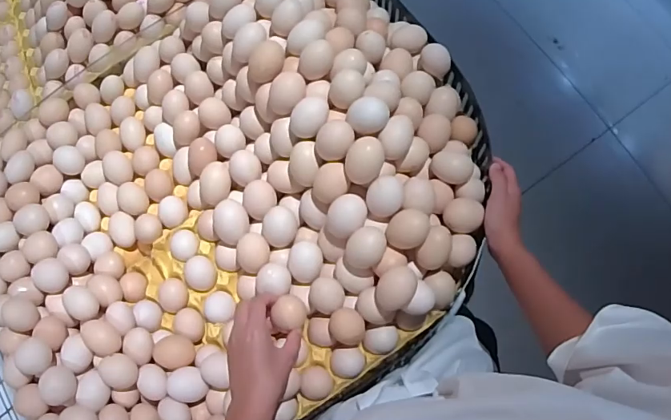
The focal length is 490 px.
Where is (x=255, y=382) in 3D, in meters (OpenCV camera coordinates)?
(-0.087, 0.173, 0.478)

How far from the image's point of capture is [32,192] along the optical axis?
599mm

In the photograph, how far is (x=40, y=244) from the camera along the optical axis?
57.5 cm

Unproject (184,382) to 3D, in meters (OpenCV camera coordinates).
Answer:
(-0.191, 0.205, 0.552)

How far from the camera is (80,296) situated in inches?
21.90

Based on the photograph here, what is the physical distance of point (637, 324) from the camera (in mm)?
342

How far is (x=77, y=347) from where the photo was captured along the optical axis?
535mm

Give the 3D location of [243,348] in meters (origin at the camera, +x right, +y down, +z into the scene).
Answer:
(-0.100, 0.143, 0.495)

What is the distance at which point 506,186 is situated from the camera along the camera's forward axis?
22.63 inches

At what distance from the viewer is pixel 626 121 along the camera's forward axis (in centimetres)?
159.7

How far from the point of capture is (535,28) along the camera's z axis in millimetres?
1676

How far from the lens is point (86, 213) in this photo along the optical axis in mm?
657
